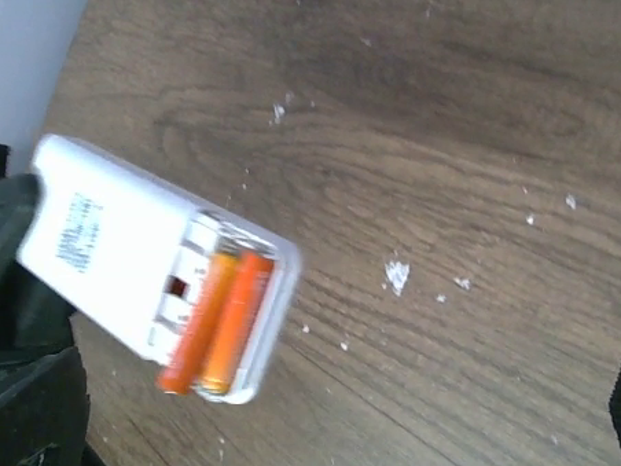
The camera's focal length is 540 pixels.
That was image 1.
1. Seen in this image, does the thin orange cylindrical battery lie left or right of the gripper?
left
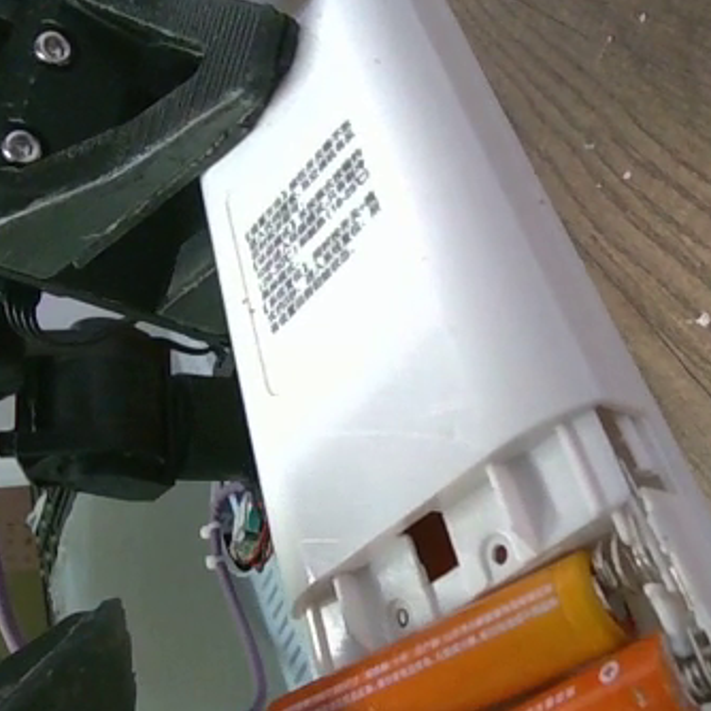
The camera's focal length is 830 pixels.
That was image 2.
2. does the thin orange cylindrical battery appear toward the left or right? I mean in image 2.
right
